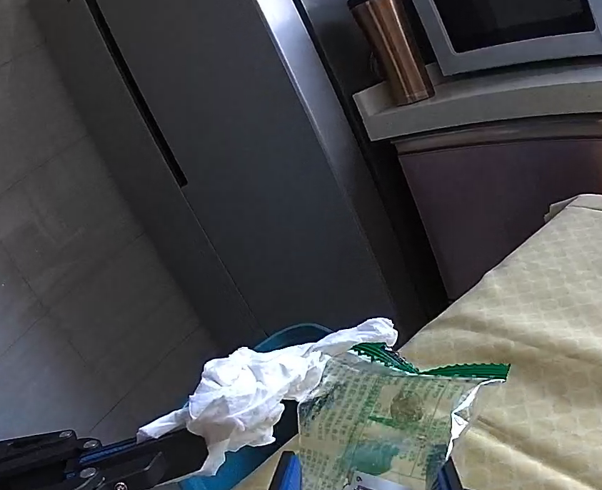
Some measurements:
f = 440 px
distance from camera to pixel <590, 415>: 15.8 centimetres
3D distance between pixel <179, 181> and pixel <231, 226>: 19.7 centimetres
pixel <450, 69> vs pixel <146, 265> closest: pixel <450, 69>
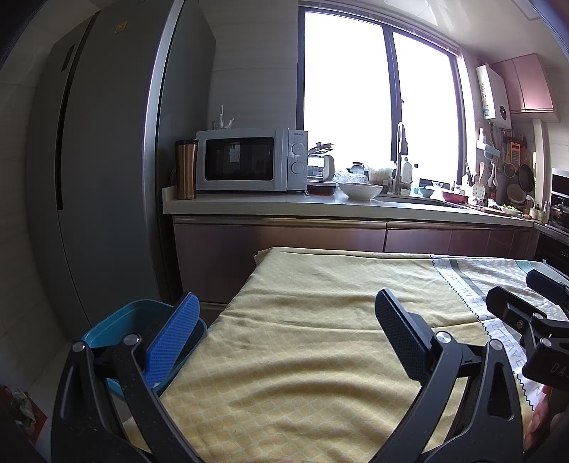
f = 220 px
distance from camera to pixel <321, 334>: 23.4 centimetres
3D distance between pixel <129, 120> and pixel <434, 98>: 187.3 centimetres
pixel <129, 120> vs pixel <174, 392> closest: pixel <174, 392>
